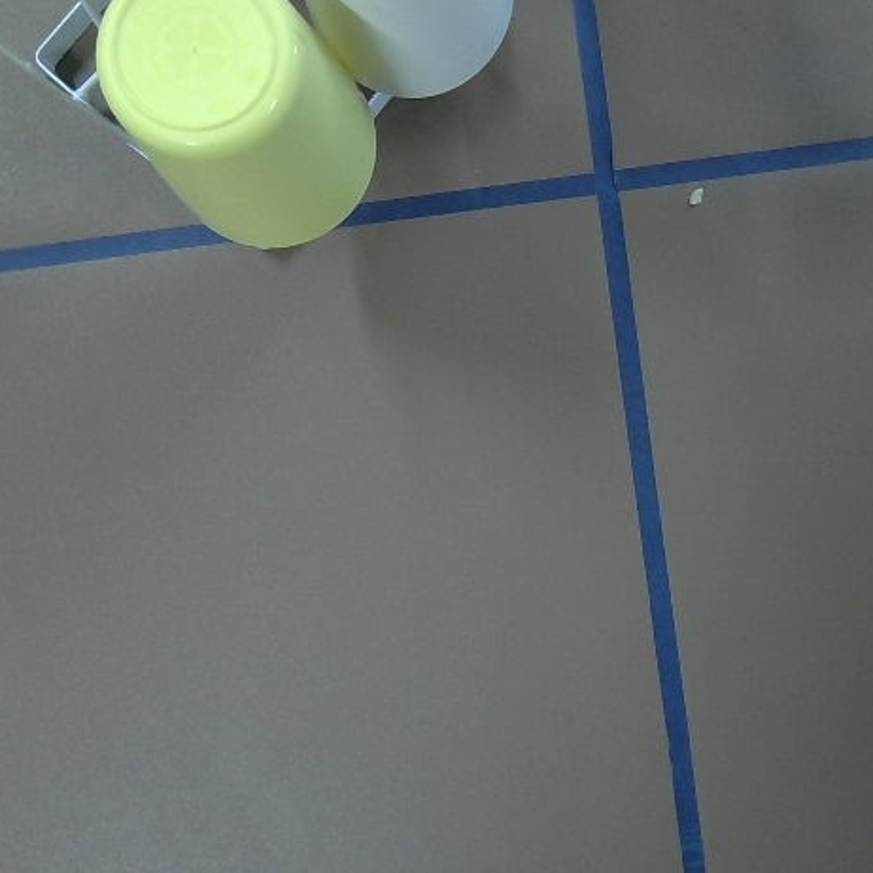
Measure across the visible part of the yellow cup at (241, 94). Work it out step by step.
Physical size: about 5.9 cm
Endpoints: (155, 165), (315, 35)
Apparent size = sqrt((315 - 155)^2 + (165 - 35)^2) = 206 px
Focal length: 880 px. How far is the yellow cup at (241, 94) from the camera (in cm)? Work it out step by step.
Depth = focal length * physical size / apparent size = 880 * 5.9 / 206 = 25.2 cm
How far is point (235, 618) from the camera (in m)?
0.392
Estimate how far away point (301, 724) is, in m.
0.392
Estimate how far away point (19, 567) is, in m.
0.393
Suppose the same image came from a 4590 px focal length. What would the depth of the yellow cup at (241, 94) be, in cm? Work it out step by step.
Depth = focal length * physical size / apparent size = 4590 * 5.9 / 206 = 131.5 cm
